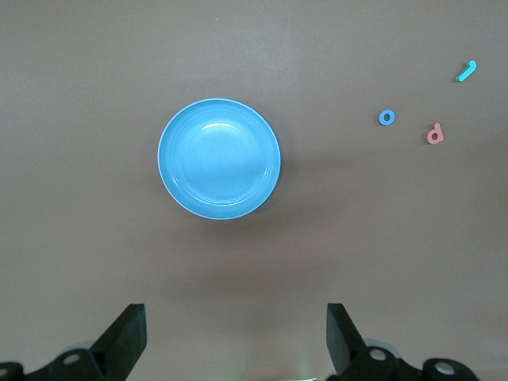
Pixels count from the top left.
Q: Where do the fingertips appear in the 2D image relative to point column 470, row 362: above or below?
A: above
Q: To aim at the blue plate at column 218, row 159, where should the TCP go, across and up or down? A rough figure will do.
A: left 53 millimeters, up 89 millimeters
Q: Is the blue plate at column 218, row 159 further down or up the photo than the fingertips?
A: up
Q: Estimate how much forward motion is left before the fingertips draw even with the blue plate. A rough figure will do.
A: 359 millimeters
